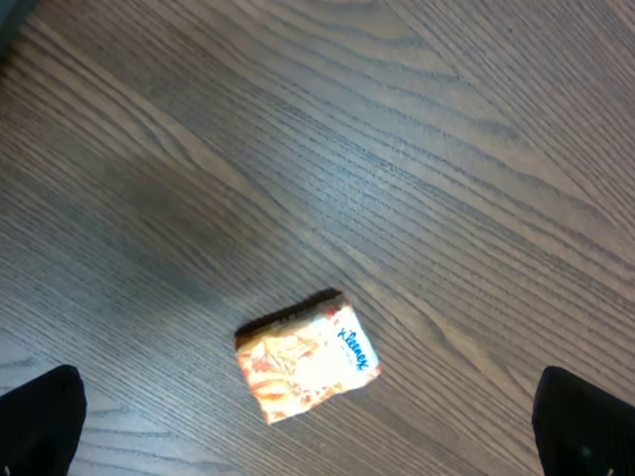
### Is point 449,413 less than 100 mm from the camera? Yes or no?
No.

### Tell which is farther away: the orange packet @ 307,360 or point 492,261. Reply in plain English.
Comparing point 492,261 and the orange packet @ 307,360, the more distant object is point 492,261.

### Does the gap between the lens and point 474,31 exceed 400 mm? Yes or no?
No.

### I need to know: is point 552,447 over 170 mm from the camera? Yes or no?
No.

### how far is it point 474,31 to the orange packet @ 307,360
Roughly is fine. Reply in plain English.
The distance from point 474,31 to the orange packet @ 307,360 is 216 mm.

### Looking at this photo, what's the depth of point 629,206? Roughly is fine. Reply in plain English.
The z-distance from the camera to point 629,206 is 298 mm.

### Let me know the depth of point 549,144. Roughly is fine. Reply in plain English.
The camera sees point 549,144 at a depth of 278 mm.

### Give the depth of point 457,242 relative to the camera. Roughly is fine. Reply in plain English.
In this image, the depth of point 457,242 is roughly 279 mm.

